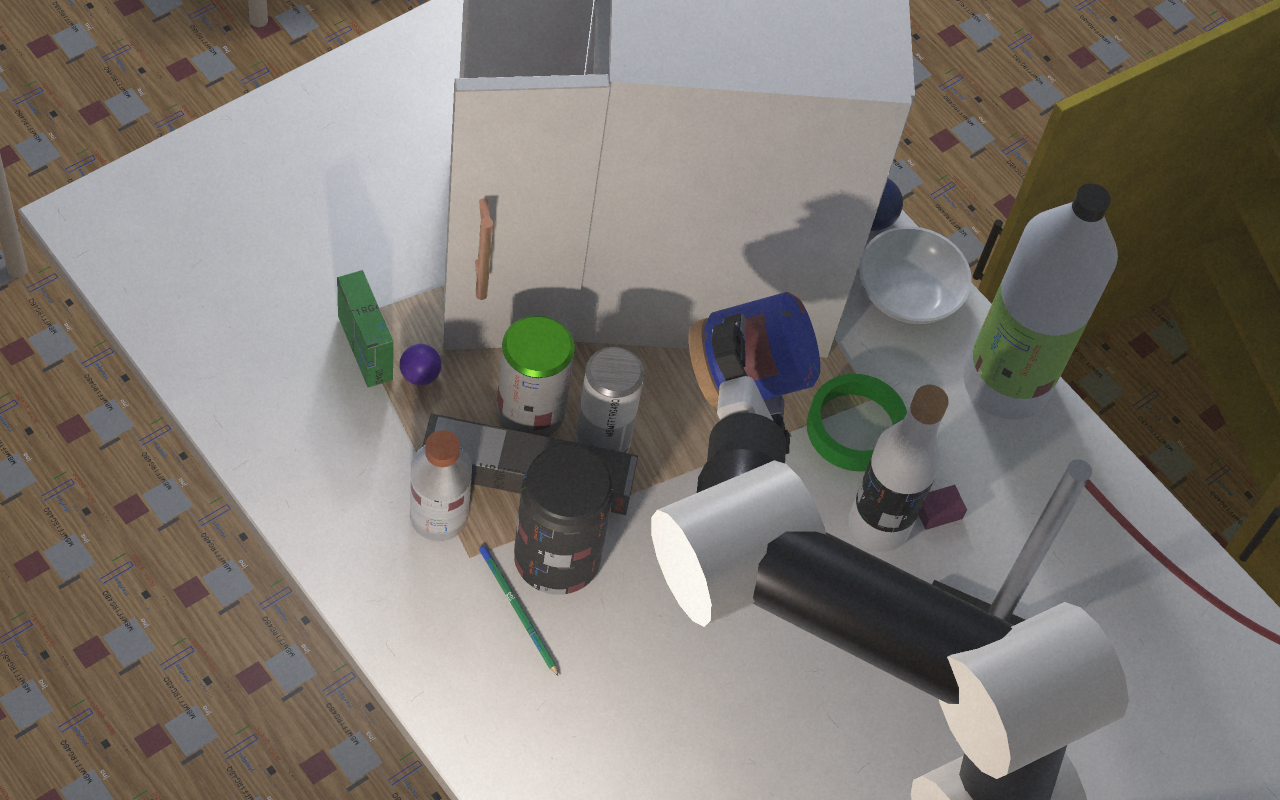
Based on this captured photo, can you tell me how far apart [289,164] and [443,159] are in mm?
155

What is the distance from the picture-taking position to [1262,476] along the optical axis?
326.4 centimetres

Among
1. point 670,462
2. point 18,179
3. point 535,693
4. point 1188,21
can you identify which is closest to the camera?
point 535,693

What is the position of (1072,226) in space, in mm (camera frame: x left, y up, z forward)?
(-379, 152, 1970)

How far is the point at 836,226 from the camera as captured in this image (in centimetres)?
201.6

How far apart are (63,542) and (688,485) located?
1.23m

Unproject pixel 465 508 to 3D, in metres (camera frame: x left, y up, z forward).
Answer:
(0.158, -0.098, 2.038)

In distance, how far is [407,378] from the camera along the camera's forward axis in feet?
6.97

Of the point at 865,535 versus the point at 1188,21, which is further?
the point at 1188,21

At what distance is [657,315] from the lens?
2.15 m

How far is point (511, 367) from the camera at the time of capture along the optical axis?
2031 mm

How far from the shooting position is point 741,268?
2.08 meters

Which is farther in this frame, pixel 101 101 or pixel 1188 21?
pixel 1188 21

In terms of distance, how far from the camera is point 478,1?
210.3 centimetres

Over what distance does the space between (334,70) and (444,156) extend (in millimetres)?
156

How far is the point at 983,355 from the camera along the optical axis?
7.054 feet

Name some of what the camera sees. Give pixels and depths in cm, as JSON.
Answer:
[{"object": "bottle", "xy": [440, 487], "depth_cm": 198.2}, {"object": "box", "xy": [365, 328], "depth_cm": 208.9}]

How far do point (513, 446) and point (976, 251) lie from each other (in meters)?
1.52
